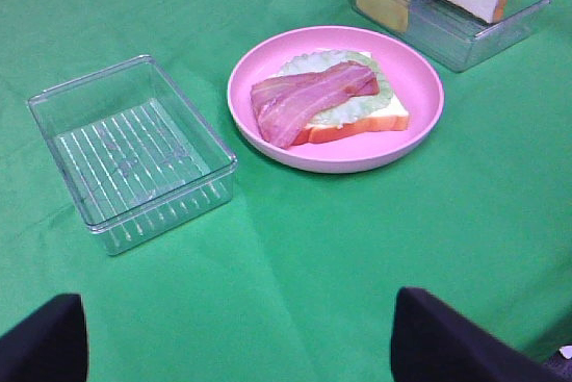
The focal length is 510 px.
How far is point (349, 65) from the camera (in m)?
0.530
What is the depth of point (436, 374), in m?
0.098
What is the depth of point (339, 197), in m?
0.458
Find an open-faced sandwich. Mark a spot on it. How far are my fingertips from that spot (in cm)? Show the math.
Where the fingertips would meet: at (236, 326), depth ≈ 12.1 cm
Open-faced sandwich: at (328, 95), depth ≈ 50.3 cm
Ahead = object depth - fingertip depth = 50.3 - 12.1 = 38.2 cm
Right of the fingertips ≈ 8.9 cm
Down from the fingertips ≈ -12.6 cm
Distance = √(ahead² + right² + down²) = √(38.2² + 8.9² + (-12.6)²) = 41.2 cm
